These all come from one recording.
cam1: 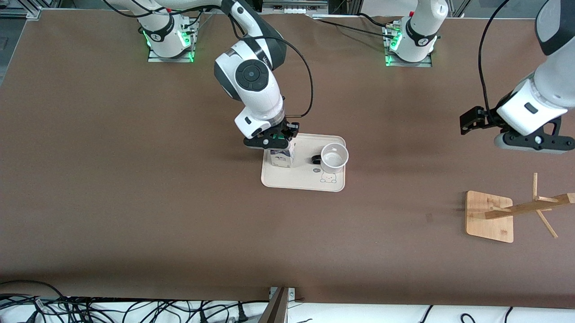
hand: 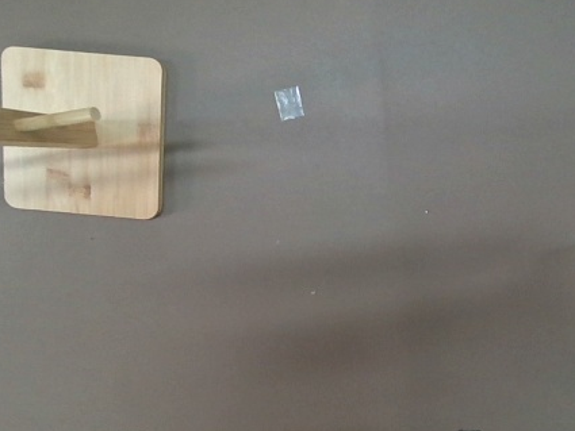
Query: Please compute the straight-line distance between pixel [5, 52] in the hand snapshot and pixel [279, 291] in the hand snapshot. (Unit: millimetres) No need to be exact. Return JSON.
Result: {"answer_mm": 365}
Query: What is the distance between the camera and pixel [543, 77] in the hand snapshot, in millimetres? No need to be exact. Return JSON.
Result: {"answer_mm": 497}
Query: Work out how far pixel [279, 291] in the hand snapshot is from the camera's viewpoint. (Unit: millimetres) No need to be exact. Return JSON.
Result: {"answer_mm": 553}
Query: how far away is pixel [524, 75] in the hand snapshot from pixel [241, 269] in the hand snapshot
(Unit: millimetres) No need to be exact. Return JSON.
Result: {"answer_mm": 345}
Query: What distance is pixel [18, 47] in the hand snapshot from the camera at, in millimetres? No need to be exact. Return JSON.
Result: {"answer_mm": 558}
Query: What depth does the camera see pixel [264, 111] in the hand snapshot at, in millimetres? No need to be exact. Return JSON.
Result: {"answer_mm": 537}
